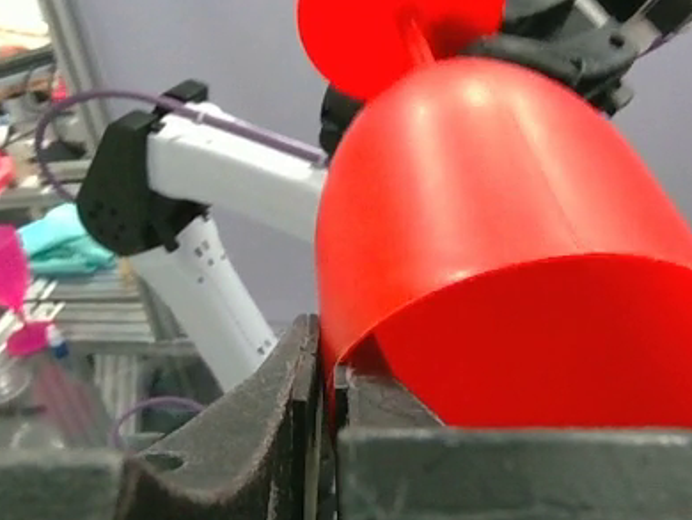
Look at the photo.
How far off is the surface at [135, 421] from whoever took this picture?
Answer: 0.873 meters
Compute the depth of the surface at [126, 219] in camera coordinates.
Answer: 0.523 meters
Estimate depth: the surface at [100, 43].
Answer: 0.780 meters
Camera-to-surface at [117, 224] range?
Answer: 0.530 meters
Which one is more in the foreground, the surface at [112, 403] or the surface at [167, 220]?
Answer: the surface at [167, 220]
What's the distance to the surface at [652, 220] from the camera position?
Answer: 0.119 meters
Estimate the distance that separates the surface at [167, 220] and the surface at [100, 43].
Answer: 0.352 meters
